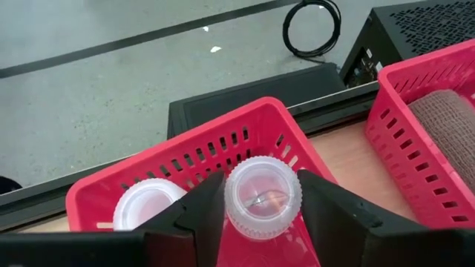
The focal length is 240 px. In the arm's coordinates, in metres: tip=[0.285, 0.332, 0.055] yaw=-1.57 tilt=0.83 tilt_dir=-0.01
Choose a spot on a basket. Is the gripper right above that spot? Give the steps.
Basket: pixel (439, 196)
Going straight down, the gripper lands at: (261, 177)
Gap right in the image ~ 0.094 m
Gap up in the image ~ -0.004 m
Image right, in the arm's axes = (cos(yaw), sin(yaw)) = (cos(-1.57), sin(-1.57)) = (0.001, -1.000)
Image up, in the arm's axes = (-sin(yaw), cos(yaw)) = (1.000, 0.001)
Move = gap right * image right + gap up * image up = 0.094 * (0.001, -1.000) + (-0.004) * (1.000, 0.001) = (-0.004, -0.094) m
Target = tip + move = (0.285, 0.332) + (-0.004, -0.094) = (0.281, 0.238) m
Length of the move = sqrt((-0.004)**2 + (-0.094)**2) = 0.094 m
Lined up (within 0.02 m)? 0.094 >= 0.02, so no
